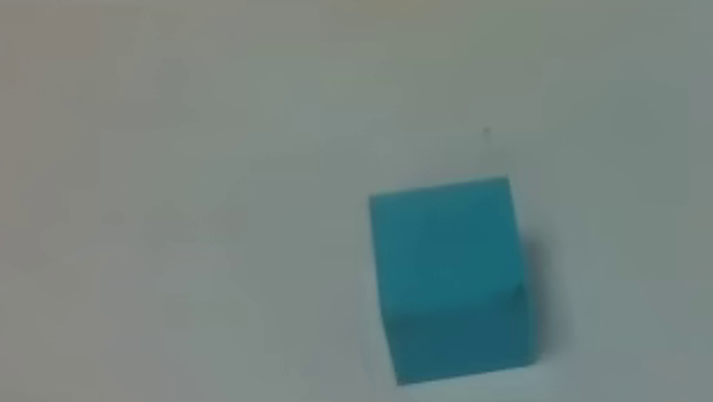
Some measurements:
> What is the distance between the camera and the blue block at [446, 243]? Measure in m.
0.366
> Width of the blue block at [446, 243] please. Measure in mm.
38
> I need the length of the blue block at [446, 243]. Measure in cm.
5.4
